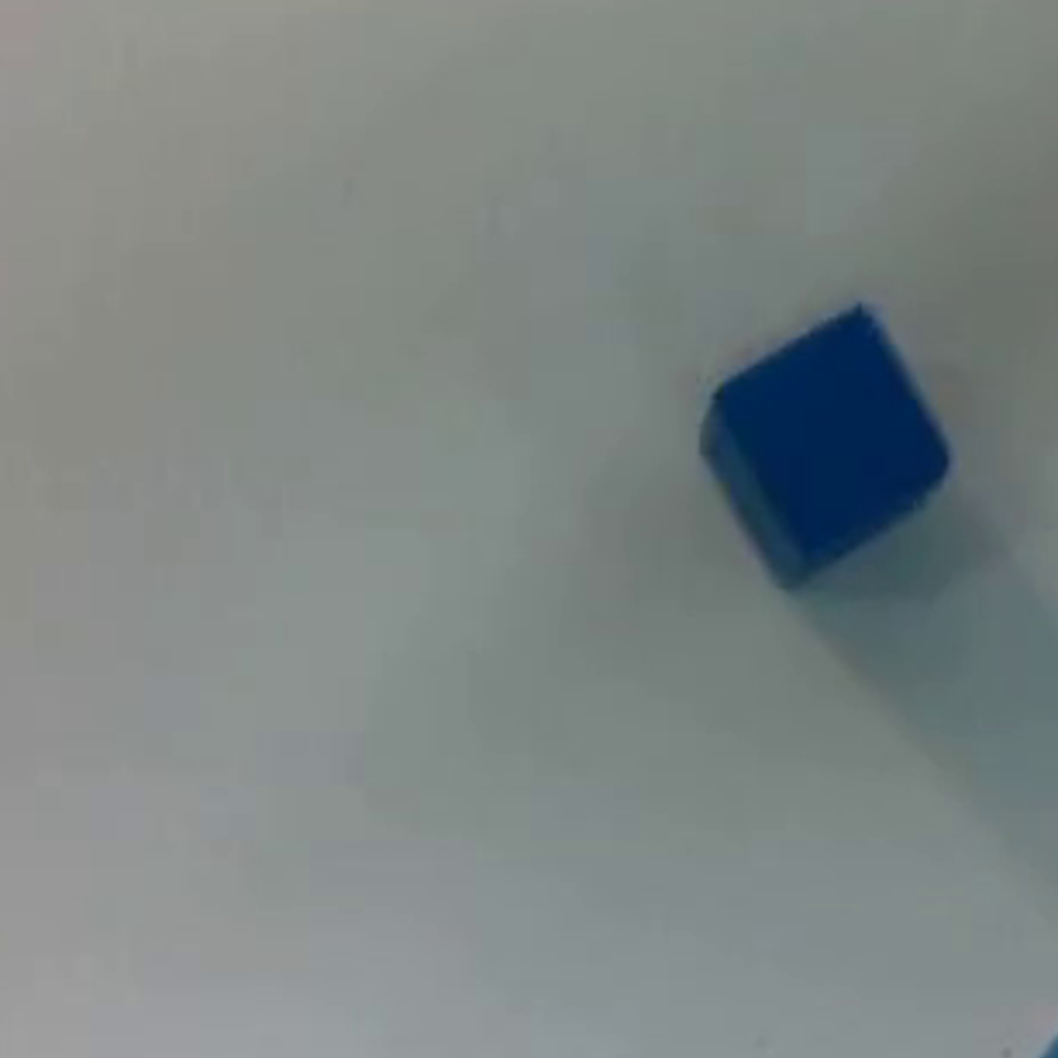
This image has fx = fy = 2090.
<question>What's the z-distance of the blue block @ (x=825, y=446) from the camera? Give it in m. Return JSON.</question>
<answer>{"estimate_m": 0.327}</answer>
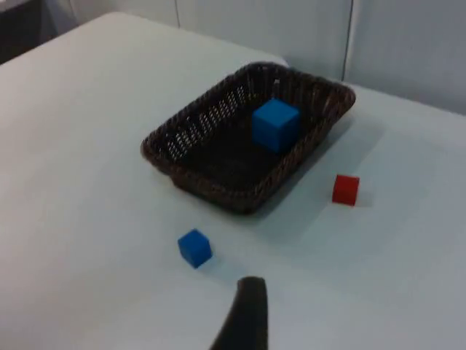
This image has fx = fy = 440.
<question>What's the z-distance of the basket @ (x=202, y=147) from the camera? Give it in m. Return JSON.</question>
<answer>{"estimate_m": 0.669}</answer>
